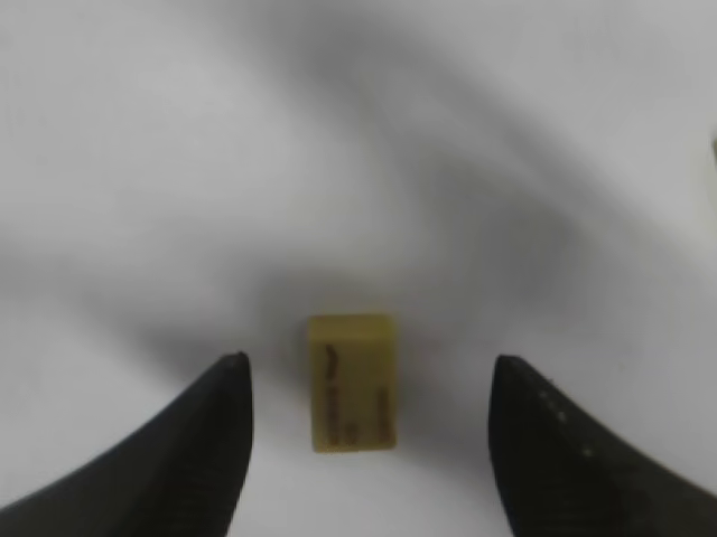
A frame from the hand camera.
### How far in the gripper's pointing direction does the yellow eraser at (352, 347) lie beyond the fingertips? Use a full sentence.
Along where the gripper points, the separation between its tips and the yellow eraser at (352, 347) is 0.012 metres.

